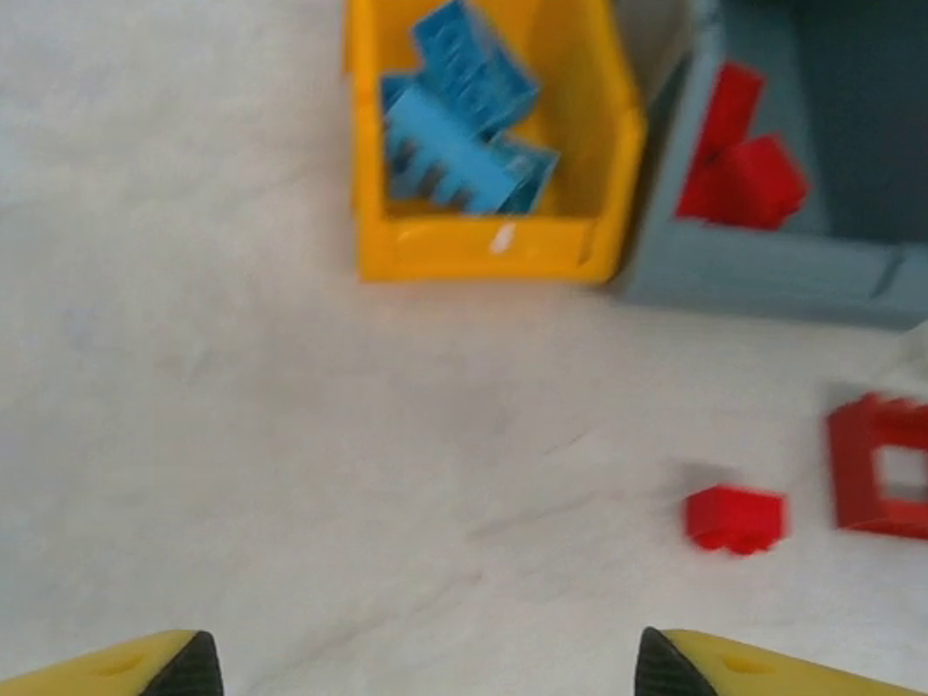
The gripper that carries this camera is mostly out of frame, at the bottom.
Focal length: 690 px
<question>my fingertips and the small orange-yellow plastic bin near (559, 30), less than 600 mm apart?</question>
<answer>yes</answer>
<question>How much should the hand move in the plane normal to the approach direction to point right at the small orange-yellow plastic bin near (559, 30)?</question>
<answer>69 mm to the right / 94 mm up</answer>
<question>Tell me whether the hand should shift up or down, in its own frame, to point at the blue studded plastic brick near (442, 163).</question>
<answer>up</answer>
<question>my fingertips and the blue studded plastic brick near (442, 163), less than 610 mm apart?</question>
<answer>yes</answer>
